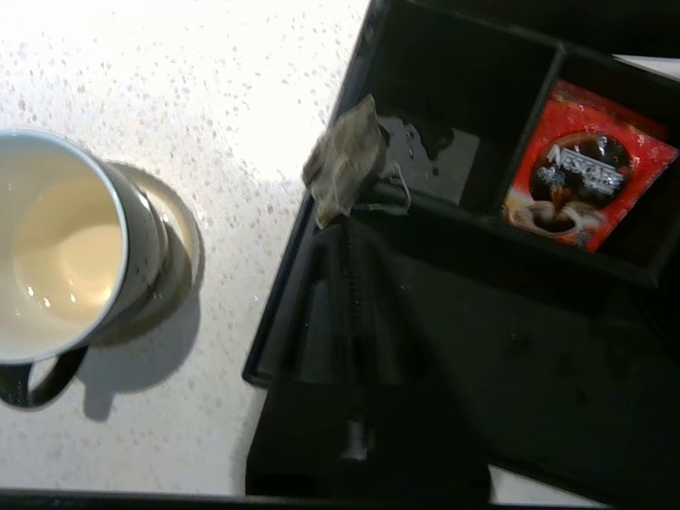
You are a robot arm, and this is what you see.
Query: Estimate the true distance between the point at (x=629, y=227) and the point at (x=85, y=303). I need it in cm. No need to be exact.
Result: 28
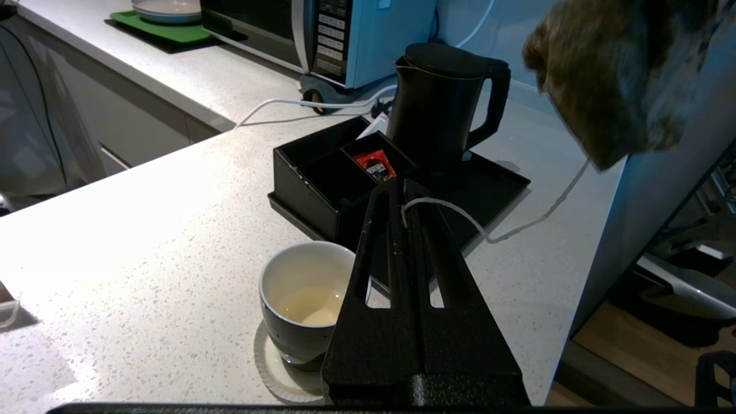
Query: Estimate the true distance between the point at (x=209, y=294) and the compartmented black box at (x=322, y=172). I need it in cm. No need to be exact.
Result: 20
